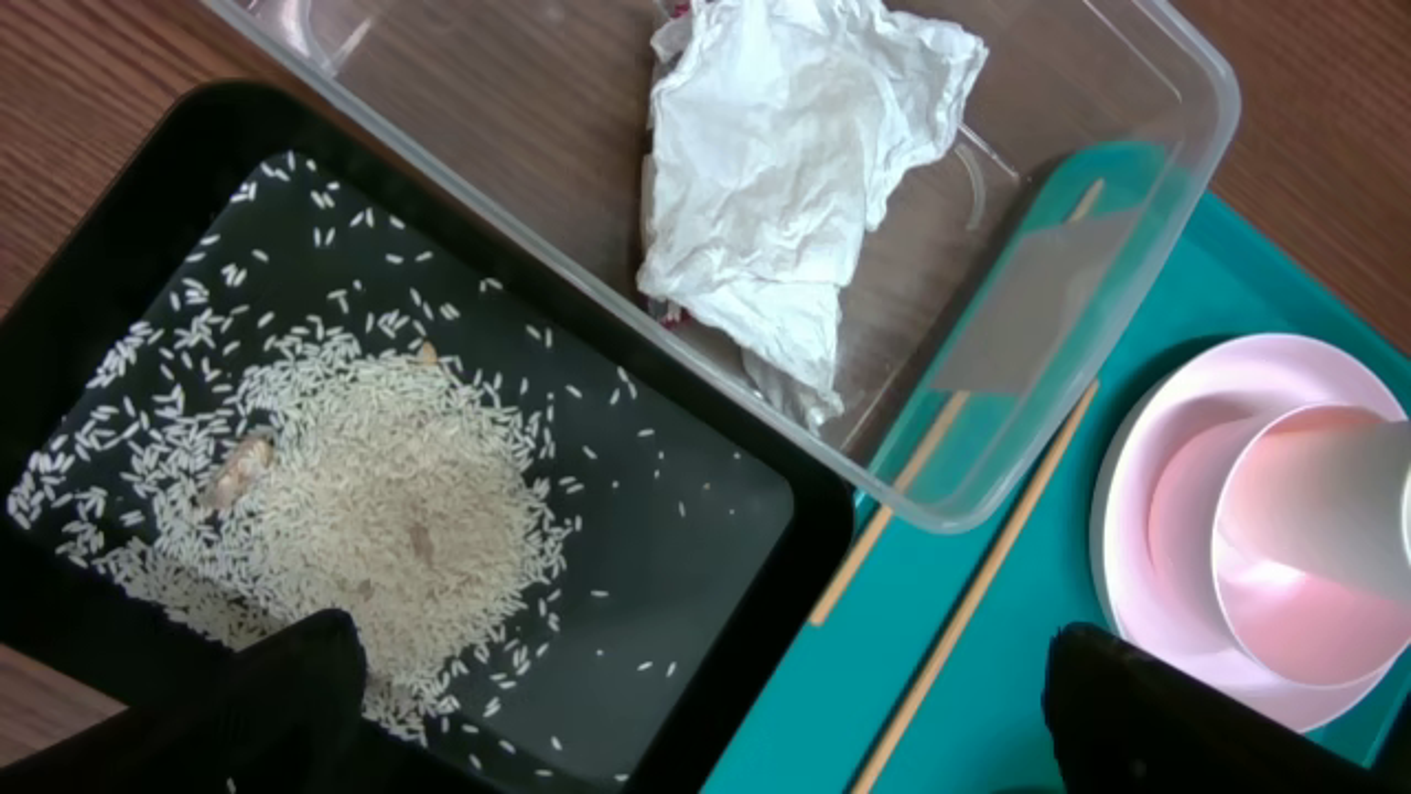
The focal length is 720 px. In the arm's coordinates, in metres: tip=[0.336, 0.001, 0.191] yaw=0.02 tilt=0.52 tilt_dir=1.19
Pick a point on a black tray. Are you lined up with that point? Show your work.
Black tray: pixel (100, 636)
Spot straight below the gripper: (601, 490)
Error right in the image ≈ -0.169 m
Error up in the image ≈ -0.047 m
Image right, in the arm's axes = (cos(yaw), sin(yaw)) = (cos(0.02), sin(0.02)) = (1.000, 0.020)
Image up, in the arm's axes = (-sin(yaw), cos(yaw)) = (-0.020, 1.000)
Move = error right × image right + error up × image up = -0.169 × (1.000, 0.020) + (-0.047) × (-0.020, 1.000) = (-0.168, -0.050) m
New position = tip + move = (0.336, 0.001) + (-0.168, -0.050) = (0.168, -0.049) m
Length of the move = √((-0.168)² + (-0.050)²) = 0.175 m
Lined up (within 0.02 m)? 0.175 ≥ 0.02, so no
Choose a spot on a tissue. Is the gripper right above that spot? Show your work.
Tissue: pixel (816, 87)
Spot straight below the gripper: (601, 490)
Error right in the image ≈ 0.071 m
Error up in the image ≈ 0.150 m
Image right, in the arm's axes = (cos(yaw), sin(yaw)) = (cos(0.02), sin(0.02)) = (1.000, 0.020)
Image up, in the arm's axes = (-sin(yaw), cos(yaw)) = (-0.020, 1.000)
Move = error right × image right + error up × image up = 0.071 × (1.000, 0.020) + 0.150 × (-0.020, 1.000) = (0.068, 0.151) m
New position = tip + move = (0.336, 0.001) + (0.068, 0.151) = (0.404, 0.152) m
Length of the move = √(0.068² + 0.151²) = 0.166 m
Lined up (within 0.02 m)? 0.166 ≥ 0.02, so no
